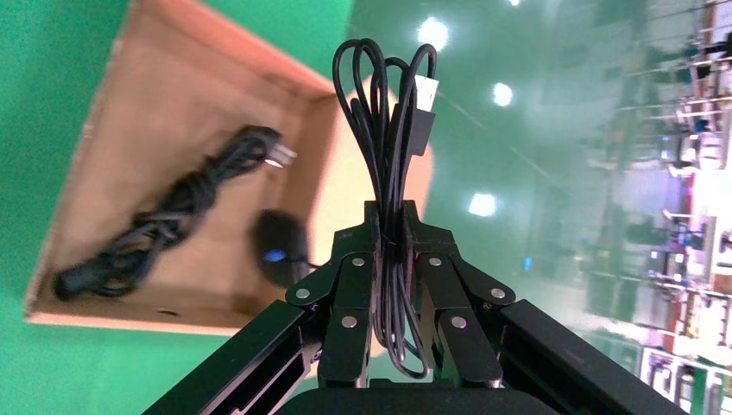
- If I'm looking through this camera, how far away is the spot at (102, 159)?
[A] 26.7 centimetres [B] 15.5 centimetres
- [A] 26.7 centimetres
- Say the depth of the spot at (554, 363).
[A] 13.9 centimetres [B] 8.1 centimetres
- [B] 8.1 centimetres
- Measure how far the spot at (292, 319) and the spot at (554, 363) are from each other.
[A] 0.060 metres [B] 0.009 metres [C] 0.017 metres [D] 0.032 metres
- [A] 0.060 metres
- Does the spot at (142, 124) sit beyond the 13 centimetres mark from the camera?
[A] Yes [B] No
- [A] Yes
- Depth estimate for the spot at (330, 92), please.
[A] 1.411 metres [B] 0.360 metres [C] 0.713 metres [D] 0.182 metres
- [B] 0.360 metres
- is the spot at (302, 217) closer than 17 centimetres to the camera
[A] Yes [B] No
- [B] No
